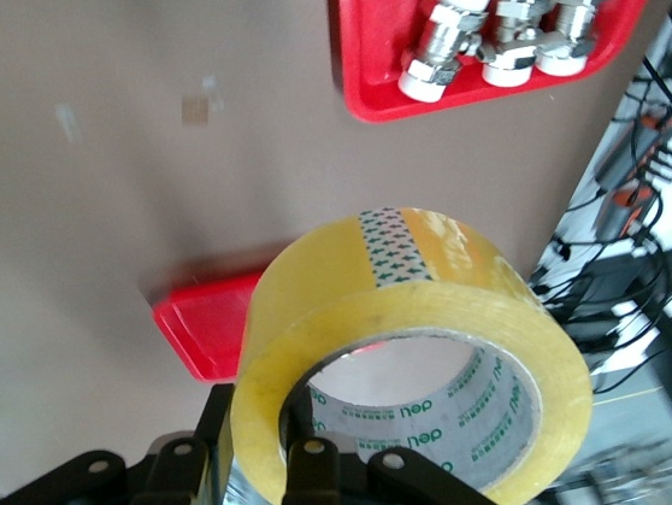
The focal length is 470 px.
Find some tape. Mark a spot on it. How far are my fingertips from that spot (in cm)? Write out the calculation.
Where the fingertips would meet: pixel (261, 410), depth ~ 16.4 cm
Tape: pixel (467, 376), depth ~ 18.5 cm
Ahead = object depth - fingertip depth = 18.5 - 16.4 = 2.1 cm
Right of the fingertips ~ 8.1 cm
Down from the fingertips ~ -0.5 cm
Distance = sqrt(ahead**2 + right**2 + down**2) = sqrt(2.1**2 + 8.1**2 + (-0.5)**2) = 8.4 cm
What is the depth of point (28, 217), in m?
0.494
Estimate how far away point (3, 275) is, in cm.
55.4
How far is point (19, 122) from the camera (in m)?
0.410
